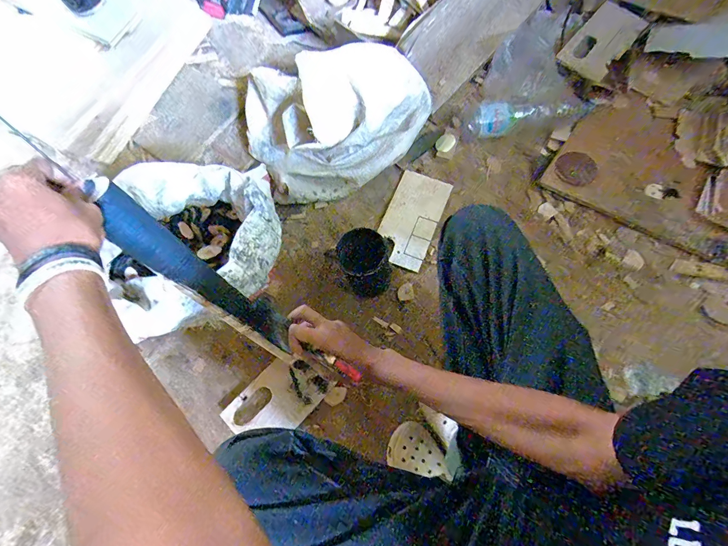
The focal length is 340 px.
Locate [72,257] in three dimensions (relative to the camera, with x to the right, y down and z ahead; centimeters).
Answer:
(-22.2, -1.2, 25.6)

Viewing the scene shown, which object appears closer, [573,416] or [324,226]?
[573,416]

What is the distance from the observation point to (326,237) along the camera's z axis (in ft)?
2.817

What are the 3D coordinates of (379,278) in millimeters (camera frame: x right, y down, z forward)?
(35, 13, 790)

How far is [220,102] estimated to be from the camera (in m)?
0.973

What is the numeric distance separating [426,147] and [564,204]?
360 millimetres

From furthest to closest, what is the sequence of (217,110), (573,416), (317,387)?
1. (217,110)
2. (317,387)
3. (573,416)

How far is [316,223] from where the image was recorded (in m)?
0.863

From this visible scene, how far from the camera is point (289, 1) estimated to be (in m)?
1.092

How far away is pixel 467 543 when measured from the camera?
1.077 ft

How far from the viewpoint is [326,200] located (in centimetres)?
86.7

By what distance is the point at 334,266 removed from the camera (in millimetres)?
816

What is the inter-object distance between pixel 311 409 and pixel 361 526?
0.359m

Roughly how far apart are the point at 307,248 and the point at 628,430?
692 mm

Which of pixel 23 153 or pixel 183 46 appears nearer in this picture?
pixel 23 153

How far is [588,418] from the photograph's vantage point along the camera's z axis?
34.1 cm

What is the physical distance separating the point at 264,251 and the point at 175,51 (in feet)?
2.777

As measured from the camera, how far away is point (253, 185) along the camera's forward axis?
66.0cm

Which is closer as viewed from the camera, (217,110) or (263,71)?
(263,71)

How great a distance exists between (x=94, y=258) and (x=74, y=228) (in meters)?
0.029

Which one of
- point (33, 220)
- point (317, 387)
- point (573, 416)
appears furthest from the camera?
point (317, 387)

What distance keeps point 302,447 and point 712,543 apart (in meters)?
0.332

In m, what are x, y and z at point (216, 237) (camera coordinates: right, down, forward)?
(-0.329, -0.079, 0.751)
